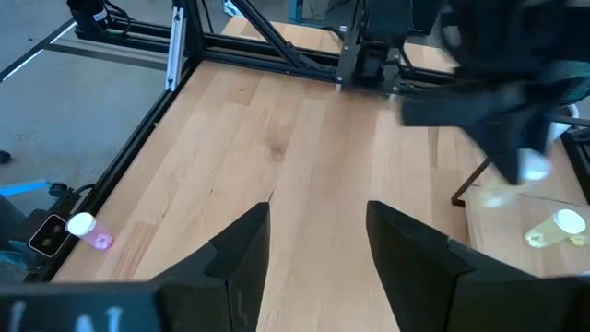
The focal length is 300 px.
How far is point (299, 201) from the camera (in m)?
0.450
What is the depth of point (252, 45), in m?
0.651
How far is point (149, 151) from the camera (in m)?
0.500
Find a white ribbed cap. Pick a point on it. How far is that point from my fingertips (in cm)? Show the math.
Where the fingertips would meet: pixel (323, 214), depth ≈ 10.9 cm
White ribbed cap: pixel (83, 221), depth ≈ 35.4 cm
Forward = object depth - fingertip depth = 35.4 - 10.9 = 24.5 cm
Right of the fingertips ≈ -26.3 cm
Down from the fingertips ≈ 5.1 cm
Total distance = √(forward² + right² + down²) = √(24.5² + (-26.3)² + 5.1²) = 36.3 cm
